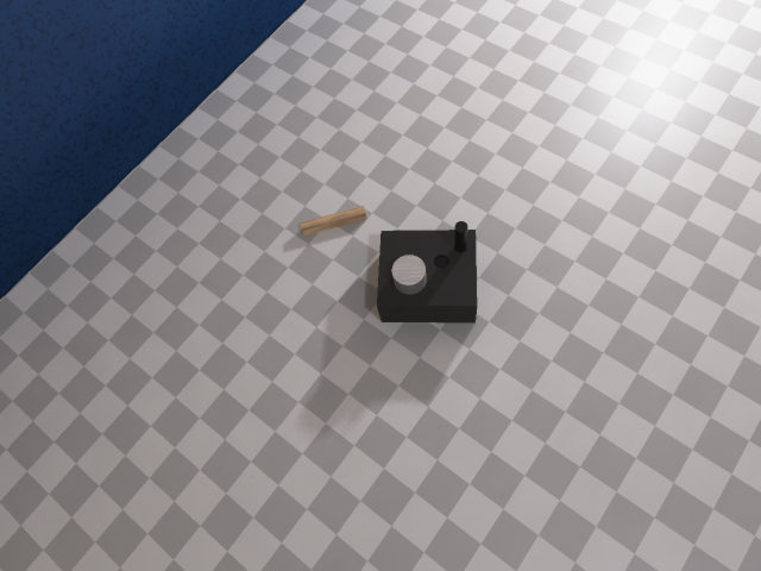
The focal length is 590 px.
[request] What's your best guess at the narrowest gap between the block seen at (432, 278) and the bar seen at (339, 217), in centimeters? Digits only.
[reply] 4.9
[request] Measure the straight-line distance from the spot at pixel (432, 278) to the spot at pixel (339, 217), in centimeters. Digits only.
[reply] 15.1
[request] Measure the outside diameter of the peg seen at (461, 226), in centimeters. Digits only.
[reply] 1.3
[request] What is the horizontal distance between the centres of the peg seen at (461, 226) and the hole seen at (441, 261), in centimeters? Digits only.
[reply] 2.6
